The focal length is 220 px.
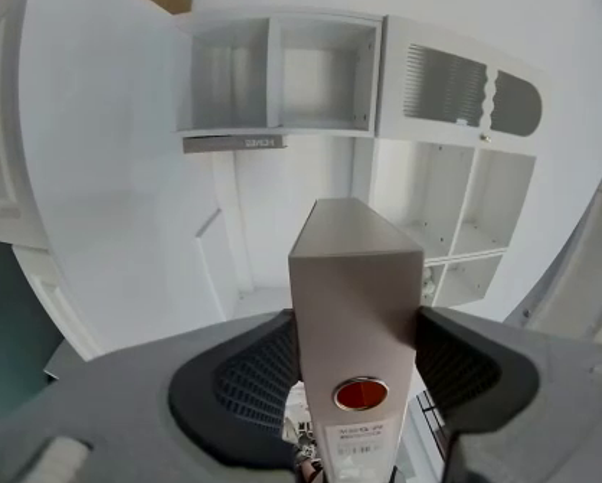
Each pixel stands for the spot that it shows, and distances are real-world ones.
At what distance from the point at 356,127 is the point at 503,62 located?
19.78 inches

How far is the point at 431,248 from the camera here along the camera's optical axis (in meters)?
0.720

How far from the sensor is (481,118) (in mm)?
407

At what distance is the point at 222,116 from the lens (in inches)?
26.51

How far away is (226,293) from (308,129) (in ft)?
2.334

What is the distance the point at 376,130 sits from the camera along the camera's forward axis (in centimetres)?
46.6

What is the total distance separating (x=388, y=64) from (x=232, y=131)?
41.0cm

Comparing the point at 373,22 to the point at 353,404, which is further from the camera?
the point at 373,22

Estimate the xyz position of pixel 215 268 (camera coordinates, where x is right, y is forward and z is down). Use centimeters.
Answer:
(-31.2, 81.4, 10.2)

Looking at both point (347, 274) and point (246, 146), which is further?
point (246, 146)

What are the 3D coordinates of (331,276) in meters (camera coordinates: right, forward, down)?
(0.012, 0.087, 0.014)

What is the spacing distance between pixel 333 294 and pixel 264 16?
59.4 cm

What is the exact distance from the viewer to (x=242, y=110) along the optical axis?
66.1 centimetres

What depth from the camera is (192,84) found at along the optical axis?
514 millimetres

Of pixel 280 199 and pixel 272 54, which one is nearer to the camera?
pixel 272 54

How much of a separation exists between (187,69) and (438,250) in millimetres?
994

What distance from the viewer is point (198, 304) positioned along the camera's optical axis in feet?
2.281

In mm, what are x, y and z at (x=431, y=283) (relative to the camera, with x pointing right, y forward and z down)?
(492, 745, 180)

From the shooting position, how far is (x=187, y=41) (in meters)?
0.427

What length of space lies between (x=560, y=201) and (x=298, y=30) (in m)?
1.829

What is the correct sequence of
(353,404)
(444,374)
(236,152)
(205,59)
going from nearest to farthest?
(444,374), (353,404), (205,59), (236,152)

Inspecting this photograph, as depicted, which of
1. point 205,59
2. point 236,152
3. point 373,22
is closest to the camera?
point 373,22

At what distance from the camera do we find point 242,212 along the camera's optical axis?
87.9 centimetres
